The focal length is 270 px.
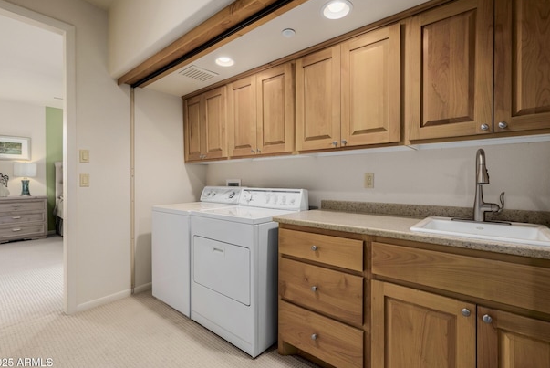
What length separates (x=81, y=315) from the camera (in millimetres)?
2256

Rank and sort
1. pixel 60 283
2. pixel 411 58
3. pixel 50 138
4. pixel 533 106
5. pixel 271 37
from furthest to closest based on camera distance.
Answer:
pixel 50 138 > pixel 60 283 > pixel 271 37 > pixel 411 58 > pixel 533 106

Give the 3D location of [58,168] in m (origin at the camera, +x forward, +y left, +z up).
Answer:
(5.45, 4.34, 0.31)

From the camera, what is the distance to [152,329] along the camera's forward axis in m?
2.06

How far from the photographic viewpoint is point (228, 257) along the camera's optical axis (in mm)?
1841

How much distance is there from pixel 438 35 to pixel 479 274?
3.87ft

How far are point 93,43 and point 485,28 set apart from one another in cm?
289

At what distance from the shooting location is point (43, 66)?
11.7 feet

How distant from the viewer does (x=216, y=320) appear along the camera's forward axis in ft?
6.37

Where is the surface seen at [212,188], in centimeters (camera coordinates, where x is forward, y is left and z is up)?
(298, 70, -5)

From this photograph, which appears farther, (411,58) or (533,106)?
(411,58)

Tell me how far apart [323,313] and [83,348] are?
5.36ft

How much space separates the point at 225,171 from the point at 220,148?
1.65 ft

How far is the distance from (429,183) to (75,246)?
2.80m

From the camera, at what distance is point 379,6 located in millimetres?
1428

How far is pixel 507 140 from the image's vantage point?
1.37 metres

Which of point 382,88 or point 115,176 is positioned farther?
point 115,176

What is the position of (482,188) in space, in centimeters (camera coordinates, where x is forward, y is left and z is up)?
(145, -114, -3)

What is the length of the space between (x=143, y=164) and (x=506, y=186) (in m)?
2.95

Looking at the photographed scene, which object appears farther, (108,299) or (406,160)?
(108,299)

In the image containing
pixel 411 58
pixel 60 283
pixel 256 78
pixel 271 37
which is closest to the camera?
pixel 411 58

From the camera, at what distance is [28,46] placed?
3036 mm

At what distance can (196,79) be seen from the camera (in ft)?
8.29
